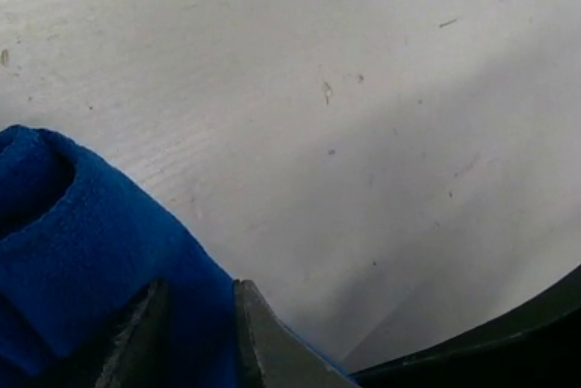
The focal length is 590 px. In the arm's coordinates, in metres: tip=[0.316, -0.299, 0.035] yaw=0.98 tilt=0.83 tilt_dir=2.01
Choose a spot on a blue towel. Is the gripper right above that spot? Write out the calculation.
Blue towel: at (41, 238)
Where the gripper would land: (191, 283)
Error right in the picture ≈ -0.038 m
Error up in the picture ≈ 0.018 m
Picture right, in the arm's axes = (cos(yaw), sin(yaw)) = (cos(0.98), sin(0.98)) = (0.557, 0.830)
Picture up, in the arm's axes = (-sin(yaw), cos(yaw)) = (-0.830, 0.557)
Move = error right · picture right + error up · picture up = -0.038 · (0.557, 0.830) + 0.018 · (-0.830, 0.557) = (-0.036, -0.022) m
Goal = tip + move = (0.316, -0.299) + (-0.036, -0.022) = (0.280, -0.321) m
Distance to move = √((-0.036)² + (-0.022)²) = 0.042 m
Lined up (within 0.02 m)? 0.042 ≥ 0.02, so no
